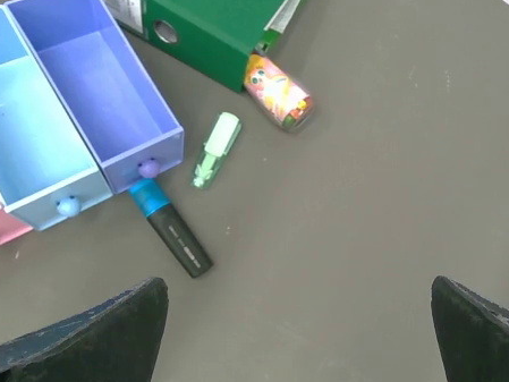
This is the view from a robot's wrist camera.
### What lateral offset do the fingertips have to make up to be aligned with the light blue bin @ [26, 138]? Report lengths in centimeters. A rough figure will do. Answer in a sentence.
It comes to 26 cm left.

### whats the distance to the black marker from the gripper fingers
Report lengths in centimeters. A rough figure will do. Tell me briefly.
30 cm from the fingertips.

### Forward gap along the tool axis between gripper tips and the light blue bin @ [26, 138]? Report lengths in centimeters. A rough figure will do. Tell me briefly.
25 cm more.

